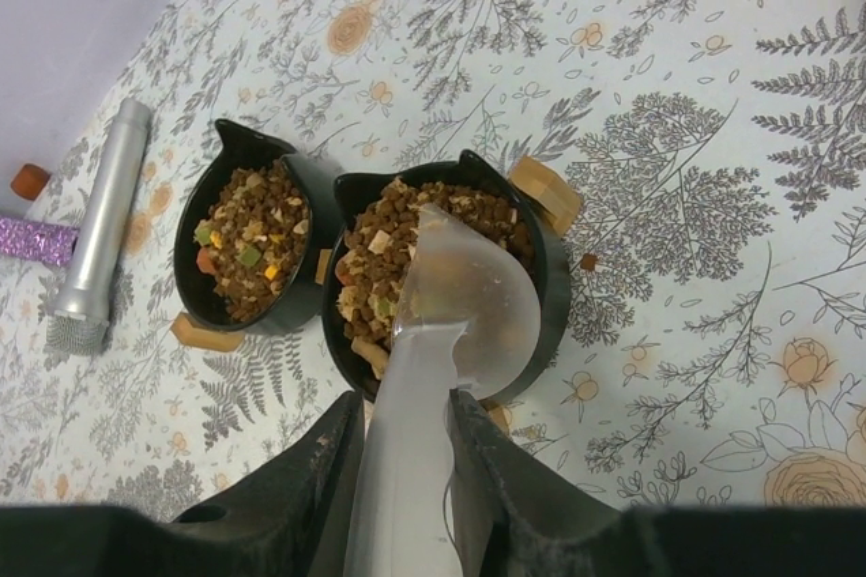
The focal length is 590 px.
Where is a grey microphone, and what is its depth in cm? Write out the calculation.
Location: (79, 305)
Edge pixels: (71, 353), (123, 101)
Size in pixels = sqrt((123 - 71)**2 + (353 - 101)**2) = 257 px
Physical size ~ 23.3 cm
Depth = focal length * physical size / size in pixels = 590 * 23.3 / 257 = 53.5 cm
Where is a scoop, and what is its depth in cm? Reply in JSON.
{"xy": [469, 302], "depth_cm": 18.4}
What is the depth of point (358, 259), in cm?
30.7
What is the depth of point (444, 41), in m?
0.378
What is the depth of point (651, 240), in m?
0.288
